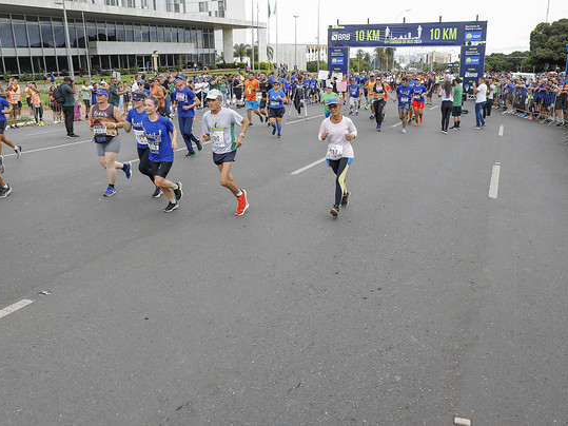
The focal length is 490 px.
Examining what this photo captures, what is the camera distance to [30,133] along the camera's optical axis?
18.5 meters

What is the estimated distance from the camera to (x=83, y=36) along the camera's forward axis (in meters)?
51.0

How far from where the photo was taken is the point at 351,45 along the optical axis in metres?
40.3

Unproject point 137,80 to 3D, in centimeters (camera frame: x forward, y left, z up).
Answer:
(2465, 727, 657)

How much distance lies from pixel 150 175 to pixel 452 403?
6.08 meters

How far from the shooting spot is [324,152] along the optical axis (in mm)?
12922

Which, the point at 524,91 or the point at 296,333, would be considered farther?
the point at 524,91

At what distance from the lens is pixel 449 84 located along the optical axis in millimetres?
16475

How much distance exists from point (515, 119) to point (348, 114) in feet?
26.1

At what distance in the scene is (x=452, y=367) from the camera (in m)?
3.61

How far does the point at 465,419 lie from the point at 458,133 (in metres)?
15.6

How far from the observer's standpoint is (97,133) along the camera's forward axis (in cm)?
840

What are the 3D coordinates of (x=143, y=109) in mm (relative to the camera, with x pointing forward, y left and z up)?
(7834, 2212, 1639)

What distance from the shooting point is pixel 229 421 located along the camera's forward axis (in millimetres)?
3082

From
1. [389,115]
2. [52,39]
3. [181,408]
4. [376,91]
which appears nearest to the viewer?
[181,408]

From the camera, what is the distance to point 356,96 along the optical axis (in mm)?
24429

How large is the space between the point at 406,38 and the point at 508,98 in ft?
45.1

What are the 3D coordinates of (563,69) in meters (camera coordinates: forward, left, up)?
(63.21, -36.08, 18.58)

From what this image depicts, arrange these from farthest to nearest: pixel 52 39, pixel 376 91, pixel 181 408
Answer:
pixel 52 39
pixel 376 91
pixel 181 408

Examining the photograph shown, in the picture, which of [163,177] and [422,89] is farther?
[422,89]

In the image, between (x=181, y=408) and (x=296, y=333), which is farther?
(x=296, y=333)

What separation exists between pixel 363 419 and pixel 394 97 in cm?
3689

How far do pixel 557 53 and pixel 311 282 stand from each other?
71.2 meters
